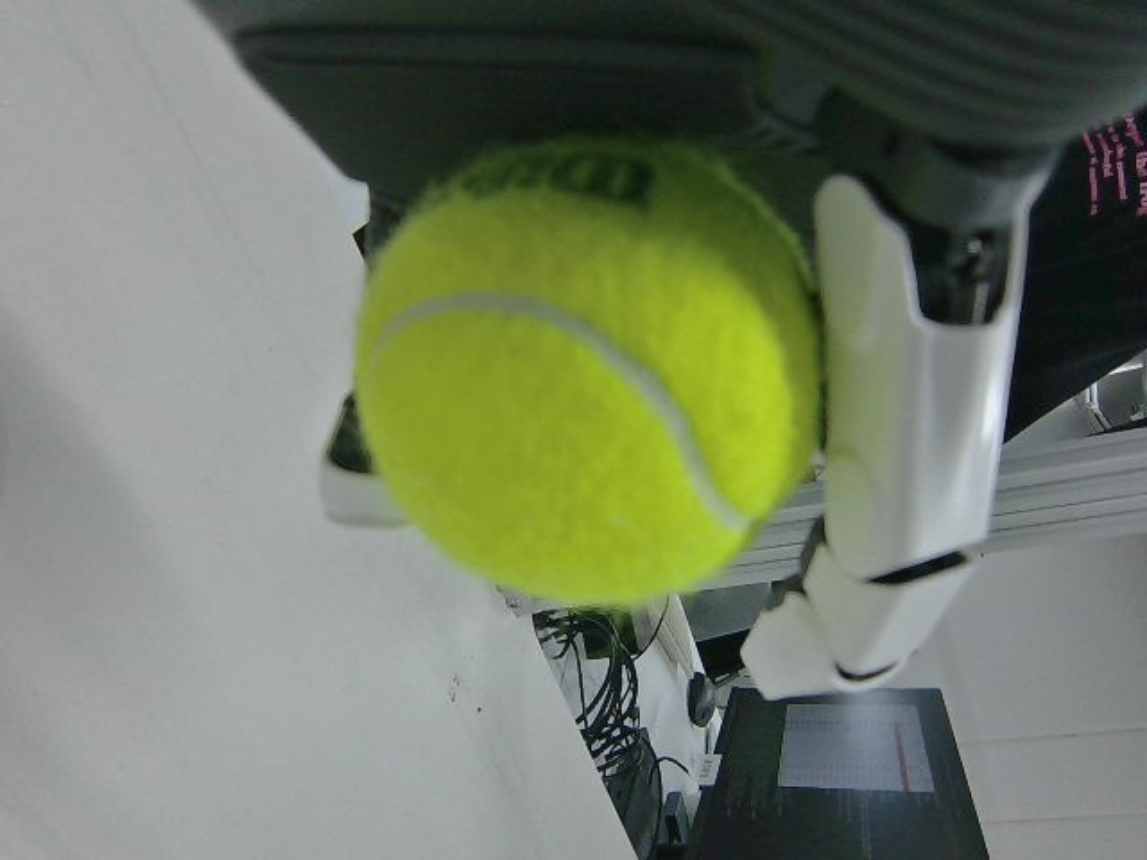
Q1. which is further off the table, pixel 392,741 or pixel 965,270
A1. pixel 965,270

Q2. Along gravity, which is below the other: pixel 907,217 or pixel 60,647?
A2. pixel 60,647

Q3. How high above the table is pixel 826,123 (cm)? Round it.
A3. approx. 30 cm

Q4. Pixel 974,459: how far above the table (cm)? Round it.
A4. approx. 31 cm

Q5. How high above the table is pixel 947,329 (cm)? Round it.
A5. approx. 30 cm

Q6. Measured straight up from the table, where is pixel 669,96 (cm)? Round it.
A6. approx. 28 cm

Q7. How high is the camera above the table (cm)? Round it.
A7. approx. 29 cm

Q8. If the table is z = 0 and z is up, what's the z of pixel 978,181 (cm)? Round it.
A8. approx. 31 cm

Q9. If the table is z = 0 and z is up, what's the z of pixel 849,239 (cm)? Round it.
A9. approx. 30 cm

